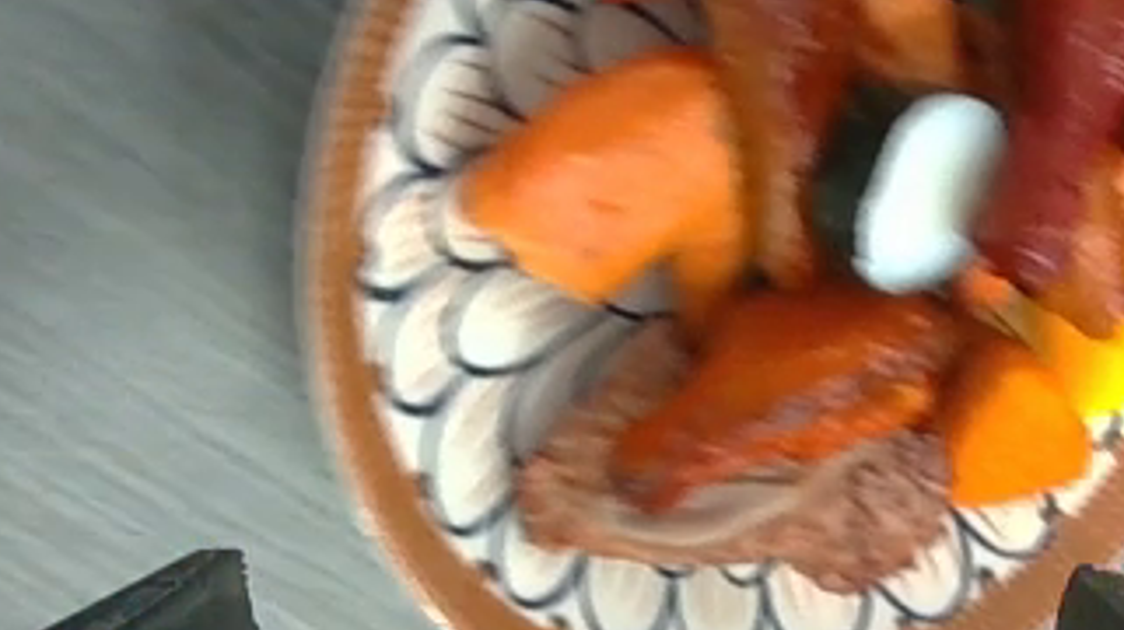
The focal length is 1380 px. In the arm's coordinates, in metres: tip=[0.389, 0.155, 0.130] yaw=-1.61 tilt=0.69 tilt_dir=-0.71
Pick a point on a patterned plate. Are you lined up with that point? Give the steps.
Patterned plate: pixel (449, 362)
Spot straight below the gripper: (409, 360)
Gap right in the image ≈ 0.008 m
Gap up in the image ≈ -0.004 m
Image right, in the arm's axes = (cos(yaw), sin(yaw)) = (cos(-1.61), sin(-1.61)) = (-0.039, -0.999)
Image up, in the arm's axes = (-sin(yaw), cos(yaw)) = (0.999, -0.039)
Move = gap right * image right + gap up * image up = 0.008 * (-0.039, -0.999) + (-0.004) * (0.999, -0.039) = (-0.004, -0.008) m
New position = tip + move = (0.389, 0.155) + (-0.004, -0.008) = (0.385, 0.147) m
Distance to move = sqrt((-0.004)^2 + (-0.008)^2) = 0.009 m
Lined up (within 0.02 m)? 0.009 < 0.02, so yes
